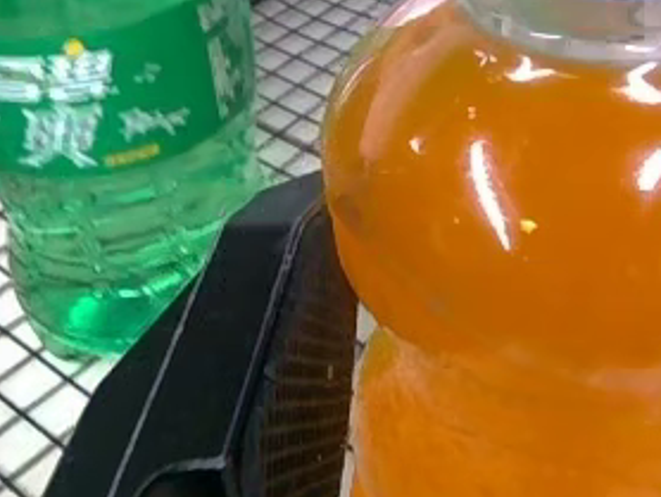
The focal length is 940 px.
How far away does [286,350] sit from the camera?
7.2cm

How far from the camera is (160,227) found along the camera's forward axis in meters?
0.207

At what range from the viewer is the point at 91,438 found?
0.221ft

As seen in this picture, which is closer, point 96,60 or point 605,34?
point 605,34

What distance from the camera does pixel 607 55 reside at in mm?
67

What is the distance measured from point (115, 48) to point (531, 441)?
0.387 feet

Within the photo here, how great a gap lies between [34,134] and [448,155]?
0.402 feet

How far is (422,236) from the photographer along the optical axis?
7.5cm

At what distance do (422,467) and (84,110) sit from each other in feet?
0.343

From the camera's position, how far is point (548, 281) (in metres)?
0.071

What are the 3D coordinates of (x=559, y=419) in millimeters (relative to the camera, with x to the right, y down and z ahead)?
(20, 14, 80)

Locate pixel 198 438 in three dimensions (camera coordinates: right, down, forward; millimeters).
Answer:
(-8, 12, 64)

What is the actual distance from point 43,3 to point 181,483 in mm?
123

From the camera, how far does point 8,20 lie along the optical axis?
0.538 feet

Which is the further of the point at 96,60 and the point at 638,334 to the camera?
the point at 96,60

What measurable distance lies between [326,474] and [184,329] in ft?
0.062

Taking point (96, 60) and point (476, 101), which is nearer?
point (476, 101)

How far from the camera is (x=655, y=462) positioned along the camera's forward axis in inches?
3.33

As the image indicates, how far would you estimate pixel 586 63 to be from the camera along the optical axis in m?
0.068

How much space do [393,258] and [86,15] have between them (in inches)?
4.38

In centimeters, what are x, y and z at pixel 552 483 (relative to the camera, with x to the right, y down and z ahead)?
(2.1, 2.2, 9.0)
